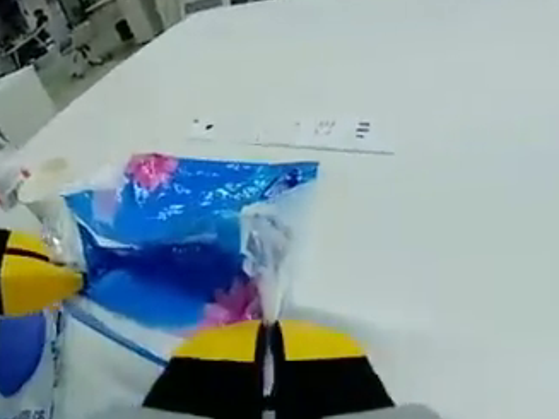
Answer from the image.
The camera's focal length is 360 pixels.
- Which is farther away in this picture, point (x=455, y=291) or point (x=24, y=72)? Tell me briefly.
- Point (x=24, y=72), it's more distant.
- Q: distance between point (x=180, y=230) and point (x=24, y=72)? Roughly is fine. Tell me briefly.
- Roughly 2.18 meters.
- Where along the depth axis is point (x=534, y=108), counting from the camera? Roughly is fine. Tell me briefly.
- Looks like 0.30 meters.
- How far is point (x=14, y=35) from me, looking through this camera? Roughly is fine. Tell me briefly.
- 3.71 meters from the camera.
- I need to know: is point (x=250, y=153) over 0.64 meters from the camera? Yes or no?
- no
- Need the camera-distance difference: point (x=400, y=96) minus point (x=180, y=230). Roughly is fine. Tell me briefly.
- Just about 0.22 meters.
